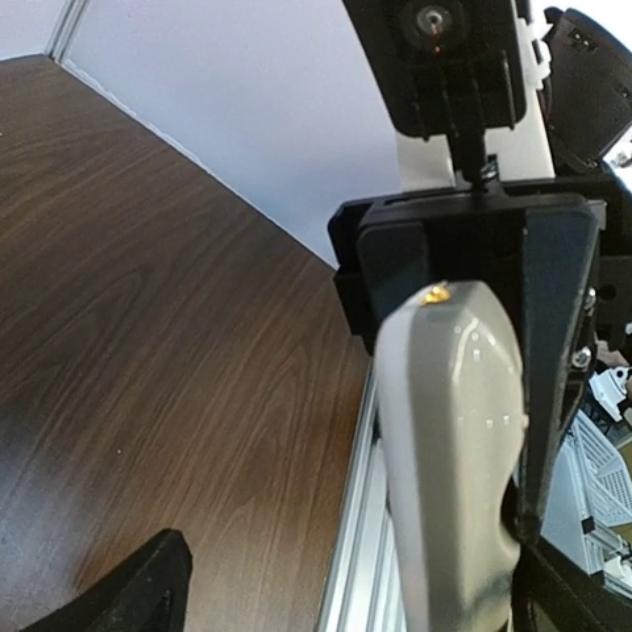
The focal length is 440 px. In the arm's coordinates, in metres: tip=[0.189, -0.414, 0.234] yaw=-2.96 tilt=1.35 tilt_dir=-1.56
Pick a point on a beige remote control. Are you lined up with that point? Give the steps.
Beige remote control: pixel (452, 435)
Spot straight below the gripper: (348, 559)
Offset right in the image ~ -0.017 m (as if seen from straight overhead; perspective puts the point's pixel right of the landing spot)
Offset up in the image ~ 0.000 m
Image right, in the arm's axes = (cos(yaw), sin(yaw)) = (cos(-2.96), sin(-2.96)) = (-0.984, -0.181)
Image up, in the arm's axes = (-sin(yaw), cos(yaw)) = (0.181, -0.984)
Move = offset right * image right + offset up * image up = -0.017 * (-0.984, -0.181) + 0.000 * (0.181, -0.984) = (0.017, 0.003) m
Goal = tip + move = (0.189, -0.414) + (0.017, 0.003) = (0.206, -0.411) m
Distance to move = sqrt(0.017**2 + 0.003**2) = 0.017 m
Lined up (within 0.02 m)? 0.017 < 0.02, so yes
